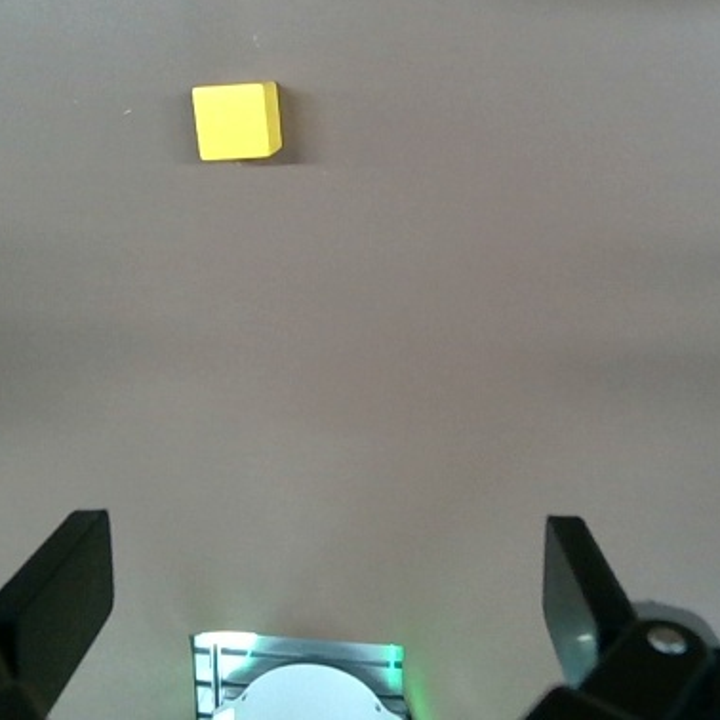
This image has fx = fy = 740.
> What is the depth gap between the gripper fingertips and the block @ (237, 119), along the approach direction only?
0.355 meters
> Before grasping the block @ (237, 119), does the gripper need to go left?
yep
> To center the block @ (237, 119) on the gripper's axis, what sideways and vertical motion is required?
0.086 meters left and 0.120 meters up
